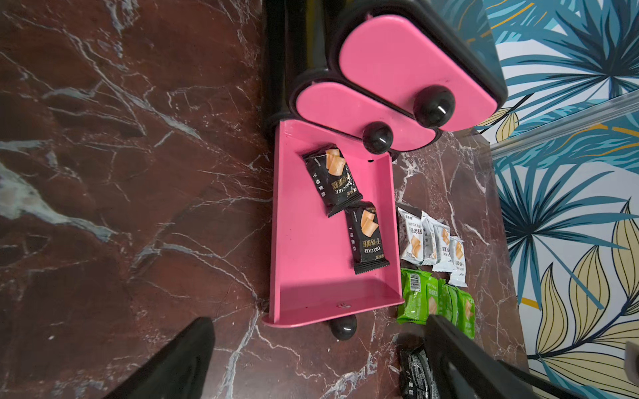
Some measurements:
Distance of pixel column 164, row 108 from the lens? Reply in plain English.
That's 21 centimeters.
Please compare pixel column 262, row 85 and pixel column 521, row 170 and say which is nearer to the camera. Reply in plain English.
Pixel column 262, row 85, by the look of it.
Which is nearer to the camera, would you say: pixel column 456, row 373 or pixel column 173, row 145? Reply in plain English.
That's pixel column 456, row 373.
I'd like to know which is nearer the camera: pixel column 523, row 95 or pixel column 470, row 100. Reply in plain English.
Going with pixel column 470, row 100.
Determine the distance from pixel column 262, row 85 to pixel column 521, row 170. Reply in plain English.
I get 83 centimeters.
